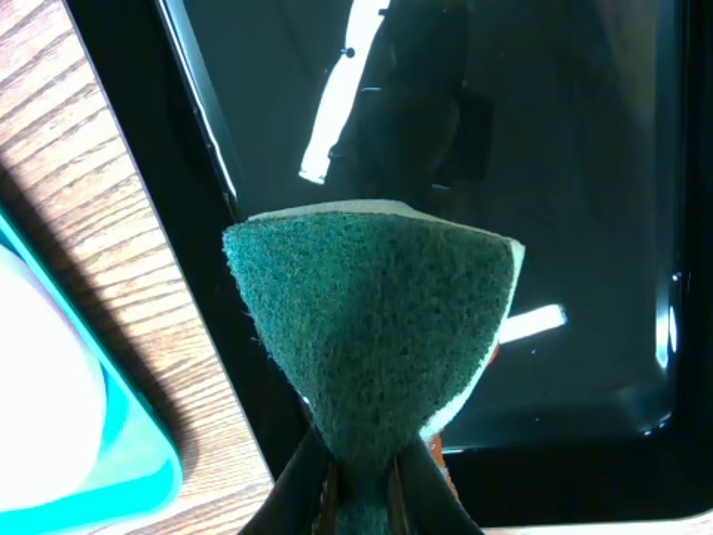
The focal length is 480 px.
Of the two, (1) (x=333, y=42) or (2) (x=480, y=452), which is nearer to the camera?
(1) (x=333, y=42)

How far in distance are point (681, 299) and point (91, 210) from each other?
0.830ft

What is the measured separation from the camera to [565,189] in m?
0.182

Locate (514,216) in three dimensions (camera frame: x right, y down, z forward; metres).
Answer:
(0.062, -0.020, 0.189)

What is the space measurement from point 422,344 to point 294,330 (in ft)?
0.068

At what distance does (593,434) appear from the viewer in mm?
229

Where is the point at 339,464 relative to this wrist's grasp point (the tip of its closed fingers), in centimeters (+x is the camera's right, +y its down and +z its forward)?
(-0.3, -0.4, -1.9)

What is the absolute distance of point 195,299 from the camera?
17.6cm

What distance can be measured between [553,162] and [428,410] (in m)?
0.134

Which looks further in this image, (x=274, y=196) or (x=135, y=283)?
(x=135, y=283)

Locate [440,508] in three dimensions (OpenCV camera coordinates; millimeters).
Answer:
(11, 30, 60)

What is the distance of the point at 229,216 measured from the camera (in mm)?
203

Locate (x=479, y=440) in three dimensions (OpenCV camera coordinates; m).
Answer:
(0.061, 0.086, 0.240)

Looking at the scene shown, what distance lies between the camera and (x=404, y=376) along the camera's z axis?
7.6 centimetres

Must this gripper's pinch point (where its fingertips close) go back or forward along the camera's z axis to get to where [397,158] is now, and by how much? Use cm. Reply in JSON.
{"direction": "forward", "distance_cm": 9.0}

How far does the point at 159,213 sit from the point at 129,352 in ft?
0.370

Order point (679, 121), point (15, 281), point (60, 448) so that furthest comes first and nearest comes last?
point (60, 448)
point (15, 281)
point (679, 121)

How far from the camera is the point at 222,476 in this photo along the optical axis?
0.917 ft

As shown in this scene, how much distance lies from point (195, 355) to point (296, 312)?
0.600ft

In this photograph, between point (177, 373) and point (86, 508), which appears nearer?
point (177, 373)

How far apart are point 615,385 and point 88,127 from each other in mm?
254

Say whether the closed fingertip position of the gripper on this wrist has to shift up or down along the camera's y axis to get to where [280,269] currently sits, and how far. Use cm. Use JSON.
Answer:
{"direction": "up", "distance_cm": 3.4}

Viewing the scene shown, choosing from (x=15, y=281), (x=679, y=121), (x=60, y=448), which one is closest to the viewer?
(x=679, y=121)

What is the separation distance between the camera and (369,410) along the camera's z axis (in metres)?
0.076

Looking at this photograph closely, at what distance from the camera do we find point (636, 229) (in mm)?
185

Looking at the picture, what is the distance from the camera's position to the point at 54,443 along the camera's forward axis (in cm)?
27.7

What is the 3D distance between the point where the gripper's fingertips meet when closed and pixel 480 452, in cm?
17.0
